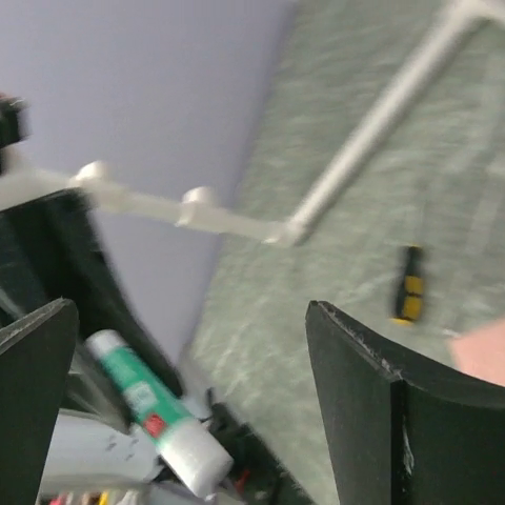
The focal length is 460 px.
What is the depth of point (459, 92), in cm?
48.4
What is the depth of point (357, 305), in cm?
55.1
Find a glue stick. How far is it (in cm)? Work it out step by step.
Pixel: (194, 455)
Edge pixels: (140, 425), (173, 395)
Apparent size = √((173 - 140)² + (425 - 395)²) = 45 px
Physical size ≈ 1.8 cm
Depth = focal length · physical size / apparent size = 460 · 1.8 / 45 = 18.4 cm
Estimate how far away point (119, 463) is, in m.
0.572
